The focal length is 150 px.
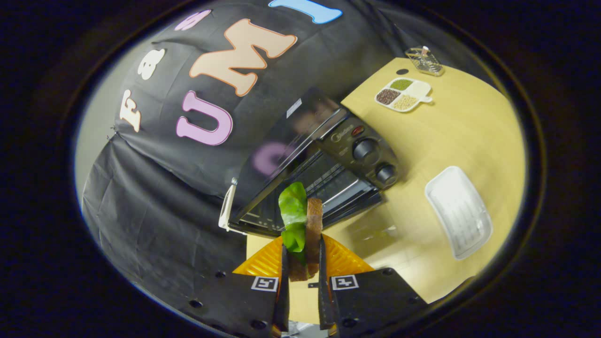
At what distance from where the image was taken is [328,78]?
1.644ft

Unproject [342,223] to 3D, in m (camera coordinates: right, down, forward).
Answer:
(0.084, 0.119, 0.310)

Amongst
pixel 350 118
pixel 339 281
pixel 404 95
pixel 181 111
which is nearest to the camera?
pixel 339 281

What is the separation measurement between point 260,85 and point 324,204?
559mm

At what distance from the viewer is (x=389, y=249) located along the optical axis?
21.0 centimetres

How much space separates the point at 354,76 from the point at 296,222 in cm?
67.2

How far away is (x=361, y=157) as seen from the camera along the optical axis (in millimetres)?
188

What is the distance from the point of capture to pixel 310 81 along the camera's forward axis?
1.678 feet

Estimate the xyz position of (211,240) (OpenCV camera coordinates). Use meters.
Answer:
(-0.596, 0.485, 0.782)

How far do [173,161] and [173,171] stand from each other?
3.99 inches

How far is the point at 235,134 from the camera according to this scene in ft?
2.21

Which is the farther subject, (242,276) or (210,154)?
(210,154)

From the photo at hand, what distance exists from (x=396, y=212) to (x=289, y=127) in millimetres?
263

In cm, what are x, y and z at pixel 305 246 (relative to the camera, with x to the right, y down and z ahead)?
(0.2, 7.1, 12.1)

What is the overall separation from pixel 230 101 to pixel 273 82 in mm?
206

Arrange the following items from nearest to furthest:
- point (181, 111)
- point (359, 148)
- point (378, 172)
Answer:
1. point (359, 148)
2. point (378, 172)
3. point (181, 111)

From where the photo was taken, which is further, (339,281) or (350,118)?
(350,118)

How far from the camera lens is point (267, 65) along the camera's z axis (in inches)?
17.00

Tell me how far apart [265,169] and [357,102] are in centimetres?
44.5

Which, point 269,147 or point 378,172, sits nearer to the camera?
point 378,172

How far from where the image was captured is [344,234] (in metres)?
0.29

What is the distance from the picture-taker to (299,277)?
106 millimetres

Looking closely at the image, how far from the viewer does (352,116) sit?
5.91 inches
